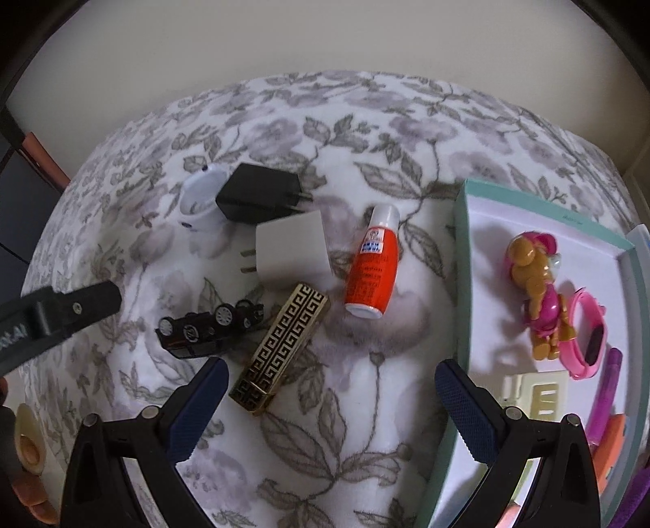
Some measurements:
Of the orange bottle @ [371, 281] and the black charger @ [258, 195], how many sit further left in the photo than the black charger @ [258, 195]: none or one? none
Is pulling the black charger @ [258, 195] to the right in the photo a way to move it away from the orange bottle @ [371, 281]? no
